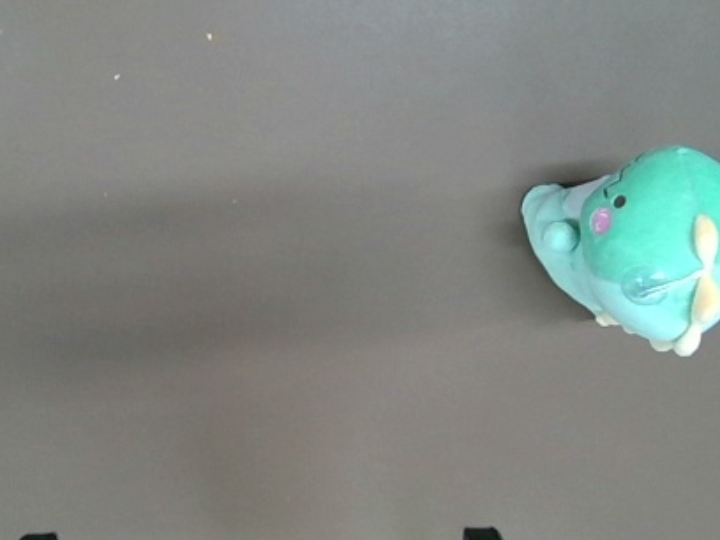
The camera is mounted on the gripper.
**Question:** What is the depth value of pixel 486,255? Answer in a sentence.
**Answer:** Along the camera's viewing axis, pixel 486,255 is 23.6 inches out.

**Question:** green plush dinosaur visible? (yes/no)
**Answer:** Yes

